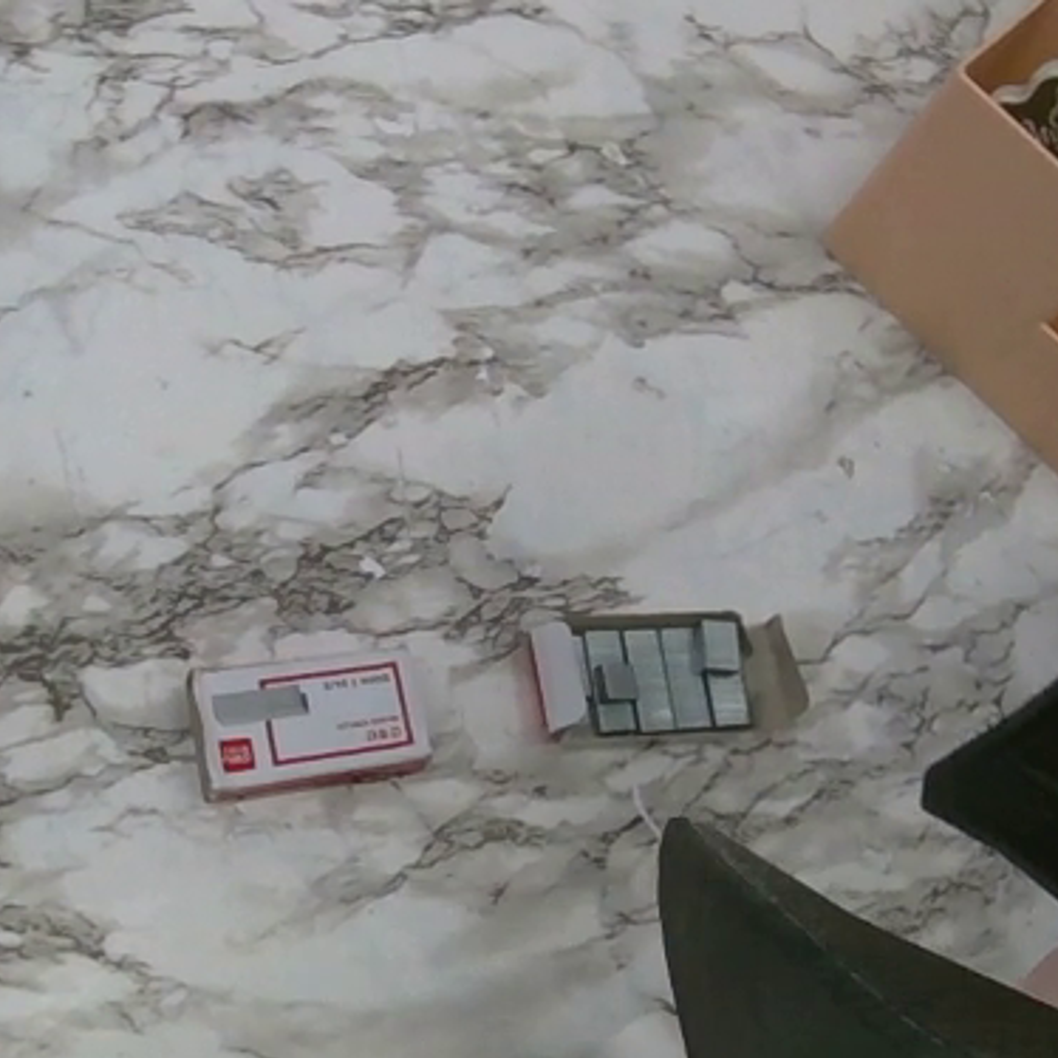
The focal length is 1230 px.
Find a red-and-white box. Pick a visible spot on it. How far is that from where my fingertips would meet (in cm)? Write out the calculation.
Where the fingertips would meet: at (316, 849), depth ≈ 14.9 cm
Red-and-white box: at (301, 722), depth ≈ 36.5 cm
Forward = object depth - fingertip depth = 36.5 - 14.9 = 21.6 cm
Right of the fingertips ≈ -1.5 cm
Down from the fingertips ≈ -1.0 cm
Total distance = sqrt(forward^2 + right^2 + down^2) = sqrt(21.6^2 + (-1.5)^2 + (-1.0)^2) = 21.7 cm
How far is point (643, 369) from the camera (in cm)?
44.5
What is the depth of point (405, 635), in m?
0.397
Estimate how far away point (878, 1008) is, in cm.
8.8
